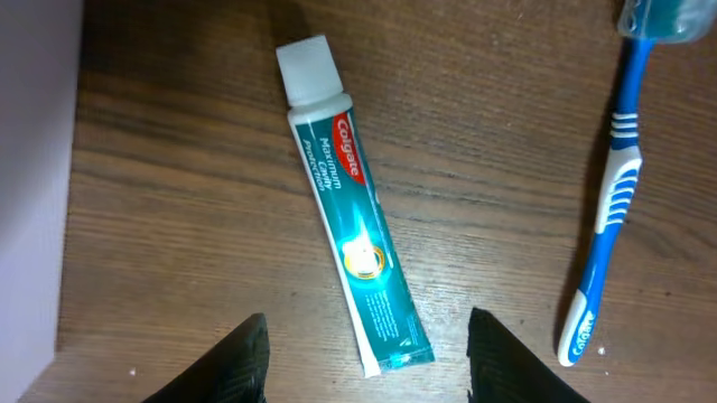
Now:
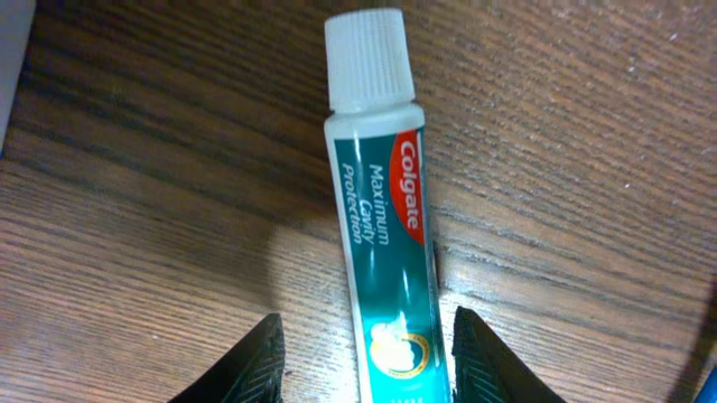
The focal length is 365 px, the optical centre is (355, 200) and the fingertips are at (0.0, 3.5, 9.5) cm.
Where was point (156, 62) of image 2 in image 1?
[164, 89]
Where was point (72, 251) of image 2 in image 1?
[127, 229]
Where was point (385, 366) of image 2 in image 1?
[356, 272]
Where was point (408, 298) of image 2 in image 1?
[362, 223]
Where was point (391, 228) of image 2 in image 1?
[341, 177]
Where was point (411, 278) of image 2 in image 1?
[361, 208]
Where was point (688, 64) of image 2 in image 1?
[534, 34]
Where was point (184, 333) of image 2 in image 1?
[214, 276]
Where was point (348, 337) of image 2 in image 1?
[330, 261]
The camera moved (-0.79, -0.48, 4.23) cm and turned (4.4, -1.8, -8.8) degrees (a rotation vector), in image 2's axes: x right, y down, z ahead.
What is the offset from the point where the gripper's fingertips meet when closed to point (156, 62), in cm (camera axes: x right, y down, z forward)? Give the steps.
In image 1: (164, 89)
Lens distortion: small
Corrected for the turn = (164, 89) rotated by (-4.4, 1.8, 8.8) degrees = (199, 95)
Parallax in x = 199 - 156 = 43 px
Pixels from centre = 199 - 355 = -156 px
Depth = (focal length · move right - pixels from centre · move ahead) / parallax = (365 · (-0.79) - (-156) · 4.23) / 43 = (-288.35 - (-659.88)) / 43 = 371.53 / 43 = 8.6 cm
Right of the camera = (x - centre x) · depth / focal length = (156 - 355) · 8.6 / 365 = -4.7 cm
Down from the camera = (y - centre y) · depth / focal length = (62 - 200) · 8.6 / 365 = -3.3 cm
Offset = (right, down, depth) - fingertips = (-4.7, -3.3, 8.6) - (0.0, 3.5, 9.5) = (-4.7, -6.8, -0.9) cm
Between the fingers? no
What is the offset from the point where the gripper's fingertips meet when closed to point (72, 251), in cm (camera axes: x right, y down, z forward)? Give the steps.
In image 1: (127, 229)
Lens distortion: small
Corrected for the turn = (127, 229) rotated by (-4.4, 1.8, 8.8) degrees = (138, 222)
Parallax in x = 138 - 72 = 66 px
Pixels from centre = 138 - 355 = -217 px
Depth = (focal length · move right - pixels from centre · move ahead) / parallax = (365 · (-0.79) - (-217) · 4.23) / 66 = (-288.35 - (-917.91)) / 66 = 629.56 / 66 = 9.5 cm
Right of the camera = (x - centre x) · depth / focal length = (72 - 355) · 9.5 / 365 = -7.4 cm
Down from the camera = (y - centre y) · depth / focal length = (251 - 200) · 9.5 / 365 = 1.3 cm
Offset = (right, down, depth) - fingertips = (-7.4, 1.3, 9.5) - (0.0, 3.5, 9.5) = (-7.4, -2.2, 0.0) cm
Between the fingers? no
